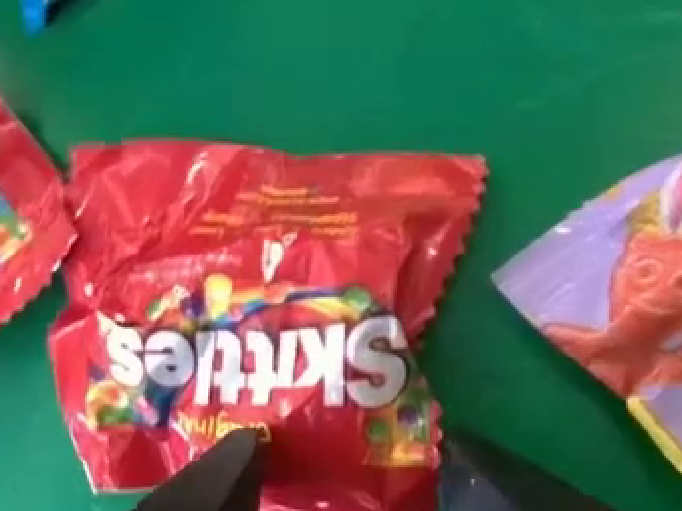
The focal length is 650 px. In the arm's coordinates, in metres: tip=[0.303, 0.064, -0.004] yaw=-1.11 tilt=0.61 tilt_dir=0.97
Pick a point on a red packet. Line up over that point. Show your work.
Red packet: at (336, 490)
Going straight down, the gripper lands at: (359, 460)
Offset right in the picture ≈ -0.004 m
Offset up in the picture ≈ -0.005 m
Picture right, in the arm's axes = (cos(yaw), sin(yaw)) = (cos(-1.11), sin(-1.11)) = (0.445, -0.896)
Picture up, in the arm's axes = (-sin(yaw), cos(yaw)) = (0.896, 0.445)
Move = offset right · picture right + offset up · picture up = -0.004 · (0.445, -0.896) + (-0.005) · (0.896, 0.445) = (-0.006, 0.001) m
Target = tip + move = (0.303, 0.064) + (-0.006, 0.001) = (0.297, 0.065) m
Length of the move = √((-0.006)² + 0.001²) = 0.006 m
Lined up before moving (within 0.02 m)? 0.006 < 0.02, so yes
